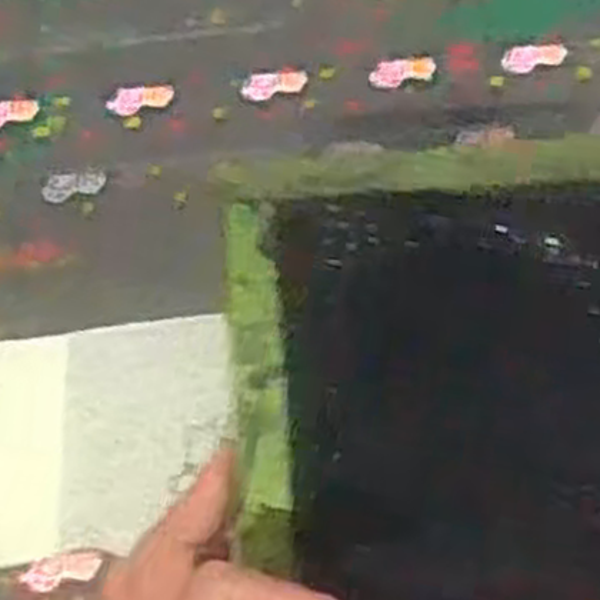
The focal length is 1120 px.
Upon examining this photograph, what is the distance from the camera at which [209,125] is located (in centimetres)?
63.9

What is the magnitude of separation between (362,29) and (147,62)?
0.127 meters

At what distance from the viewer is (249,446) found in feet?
1.580

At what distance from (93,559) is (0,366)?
113 millimetres

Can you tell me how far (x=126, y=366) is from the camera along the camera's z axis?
23.33 inches

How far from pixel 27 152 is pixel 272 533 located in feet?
0.933

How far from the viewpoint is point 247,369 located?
0.491 m

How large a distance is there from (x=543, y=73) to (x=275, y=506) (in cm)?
29.8

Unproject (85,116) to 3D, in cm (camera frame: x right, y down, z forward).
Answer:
(-12.3, -10.6, 65.1)

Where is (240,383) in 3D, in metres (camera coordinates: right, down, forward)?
(-0.024, 0.035, 0.490)

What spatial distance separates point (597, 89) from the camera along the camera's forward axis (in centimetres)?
61.7

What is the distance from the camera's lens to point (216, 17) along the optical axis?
66.4 centimetres

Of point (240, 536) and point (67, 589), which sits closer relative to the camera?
point (240, 536)

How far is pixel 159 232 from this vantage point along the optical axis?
0.621 metres

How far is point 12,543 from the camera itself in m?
0.568

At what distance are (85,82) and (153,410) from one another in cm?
20.5

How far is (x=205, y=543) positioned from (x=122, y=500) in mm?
111

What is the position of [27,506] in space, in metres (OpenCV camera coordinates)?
(-0.130, 0.098, 0.573)

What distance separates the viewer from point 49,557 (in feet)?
1.839
